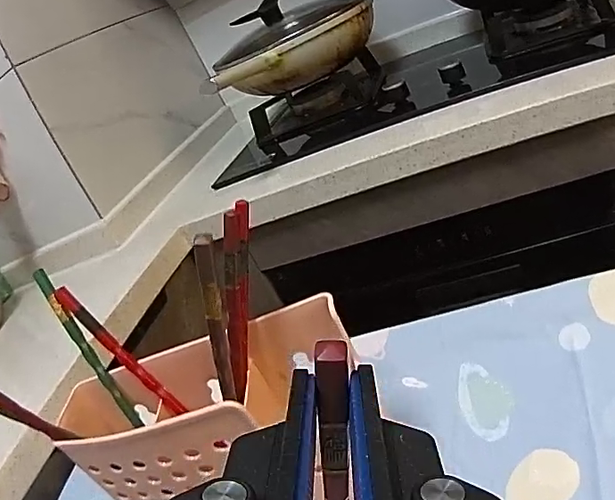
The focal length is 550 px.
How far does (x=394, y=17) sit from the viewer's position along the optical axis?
1141 millimetres

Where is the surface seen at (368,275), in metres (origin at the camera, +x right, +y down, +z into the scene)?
(0.091, 0.039, 0.824)

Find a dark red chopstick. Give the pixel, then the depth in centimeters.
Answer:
[332, 363], 11.5 centimeters

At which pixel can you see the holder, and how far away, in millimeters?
[173, 454], 277 millimeters

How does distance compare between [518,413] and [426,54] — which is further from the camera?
[426,54]

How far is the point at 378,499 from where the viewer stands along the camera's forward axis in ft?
0.26

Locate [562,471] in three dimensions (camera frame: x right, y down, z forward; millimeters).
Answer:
(151, 133, 286)

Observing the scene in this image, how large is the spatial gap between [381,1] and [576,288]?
94.1 centimetres

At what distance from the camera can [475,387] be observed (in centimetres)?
37.8

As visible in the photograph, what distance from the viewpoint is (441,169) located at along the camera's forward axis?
27.50 inches

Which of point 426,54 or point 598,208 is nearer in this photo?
point 598,208

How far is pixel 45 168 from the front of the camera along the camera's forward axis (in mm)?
857

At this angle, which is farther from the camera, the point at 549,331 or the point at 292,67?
the point at 292,67

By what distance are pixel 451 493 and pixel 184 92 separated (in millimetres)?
1233

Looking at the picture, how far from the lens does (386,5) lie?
44.49 inches

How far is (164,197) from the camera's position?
1024 millimetres

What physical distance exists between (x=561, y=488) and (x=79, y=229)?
854 millimetres

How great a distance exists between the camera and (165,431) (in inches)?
10.48

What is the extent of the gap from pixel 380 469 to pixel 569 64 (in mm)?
732
